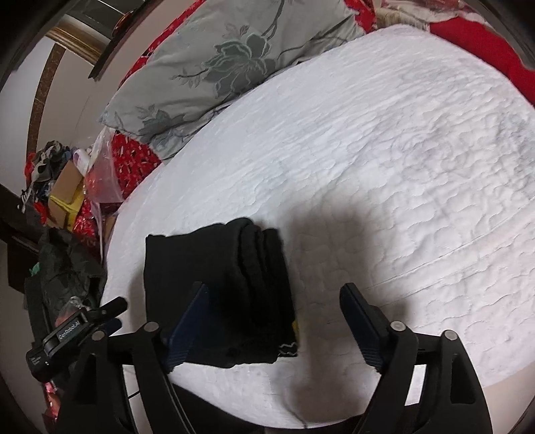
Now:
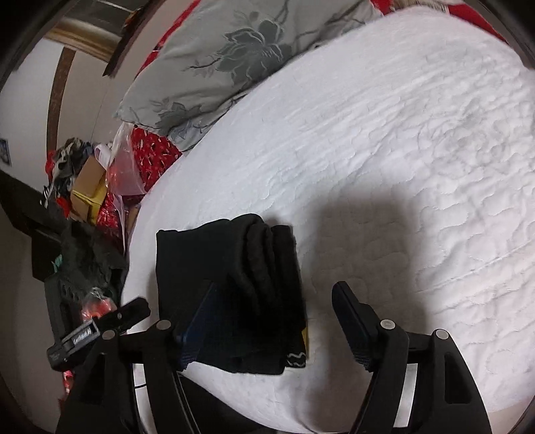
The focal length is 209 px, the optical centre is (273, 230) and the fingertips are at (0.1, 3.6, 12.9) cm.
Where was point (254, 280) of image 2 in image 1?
[248, 277]
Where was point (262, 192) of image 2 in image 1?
[248, 198]
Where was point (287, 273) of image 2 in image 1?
[277, 270]
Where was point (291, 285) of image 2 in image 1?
[280, 281]
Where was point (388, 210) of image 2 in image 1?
[365, 211]
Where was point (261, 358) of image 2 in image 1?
[257, 348]
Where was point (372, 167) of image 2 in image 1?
[351, 175]
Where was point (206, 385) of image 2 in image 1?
[196, 389]
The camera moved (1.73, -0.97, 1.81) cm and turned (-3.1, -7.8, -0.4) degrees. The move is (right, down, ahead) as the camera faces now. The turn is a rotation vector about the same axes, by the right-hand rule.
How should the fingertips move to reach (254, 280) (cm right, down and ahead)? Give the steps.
Same point in image 1: (248, 277)
Lens distortion: small
With the camera's turn undone = (248, 277) rotated by (3.1, 7.8, 0.4) degrees = (276, 265)
Disparity in x = 276 - 254 = 22 px
Pixels from centre = 276 - 273 = 3 px
Depth = (focal length * move right - pixels from centre * move ahead) / disparity = (209 * 1.73 - 3 * 1.81) / 22 = (361.57 - 5.43) / 22 = 356.14 / 22 = 16.2 cm
Right of the camera = (x - centre x) * depth / focal length = (254 - 273) * 16.2 / 209 = -1.5 cm
Down from the camera = (y - centre y) * depth / focal length = (280 - 230) * 16.2 / 209 = 3.9 cm
Offset = (right, down, depth) - fingertips = (-1.5, 3.9, 16.2) - (0.1, 3.6, 12.9) = (-1.6, 0.3, 3.3) cm
If I closed now, would that point be between the fingertips? no
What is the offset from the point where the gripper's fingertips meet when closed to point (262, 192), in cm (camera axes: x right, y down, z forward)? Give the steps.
Same point in image 1: (248, 198)
Lens distortion: small
With the camera's turn undone = (248, 198) rotated by (3.1, 7.8, 0.4) degrees = (277, 186)
Disparity in x = 277 - 262 = 15 px
Pixels from centre = 277 - 273 = 4 px
Depth = (focal length * move right - pixels from centre * move ahead) / disparity = (209 * 1.73 - 4 * 1.81) / 15 = (361.57 - 7.24) / 15 = 354.33 / 15 = 23.6 cm
Right of the camera = (x - centre x) * depth / focal length = (262 - 273) * 23.6 / 209 = -1.2 cm
Down from the camera = (y - centre y) * depth / focal length = (192 - 230) * 23.6 / 209 = -4.3 cm
Offset = (right, down, depth) - fingertips = (-1.2, -4.3, 23.6) - (0.1, 3.6, 12.9) = (-1.3, -7.9, 10.7) cm
If I closed now, would that point be between the fingertips? no
